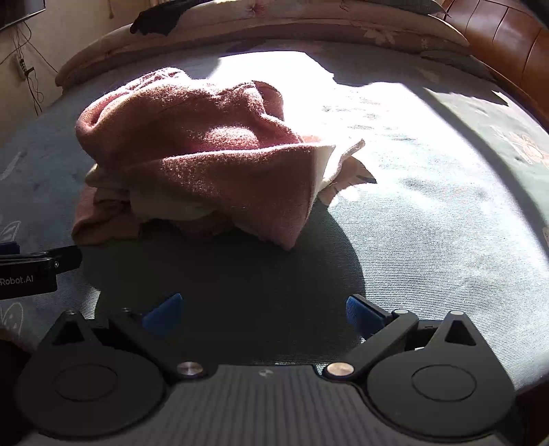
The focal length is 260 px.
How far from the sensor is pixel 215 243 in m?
0.216

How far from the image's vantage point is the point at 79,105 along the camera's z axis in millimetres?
537

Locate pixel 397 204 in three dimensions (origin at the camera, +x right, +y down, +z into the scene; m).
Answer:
(0.129, -0.032, 0.227)

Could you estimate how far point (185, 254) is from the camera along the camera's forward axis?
21.2cm

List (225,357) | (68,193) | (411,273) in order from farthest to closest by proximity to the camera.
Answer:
(68,193) > (411,273) > (225,357)

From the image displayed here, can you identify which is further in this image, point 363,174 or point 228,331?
point 363,174

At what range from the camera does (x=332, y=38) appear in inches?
27.98

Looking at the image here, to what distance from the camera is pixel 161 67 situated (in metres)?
0.608

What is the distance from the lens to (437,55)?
2.135 feet

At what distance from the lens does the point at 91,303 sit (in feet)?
0.619

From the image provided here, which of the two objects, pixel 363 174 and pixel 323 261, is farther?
pixel 363 174

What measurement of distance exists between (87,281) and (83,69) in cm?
120.0

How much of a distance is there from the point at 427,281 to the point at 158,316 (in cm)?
19.5

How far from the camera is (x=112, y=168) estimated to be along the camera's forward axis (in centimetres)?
17.8

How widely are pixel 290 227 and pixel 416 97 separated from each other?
439 millimetres

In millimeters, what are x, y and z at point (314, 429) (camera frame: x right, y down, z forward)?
(9, 36, 37)

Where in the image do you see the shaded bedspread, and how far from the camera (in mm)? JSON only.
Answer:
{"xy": [428, 213], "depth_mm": 218}

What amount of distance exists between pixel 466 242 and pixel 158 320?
26.3cm
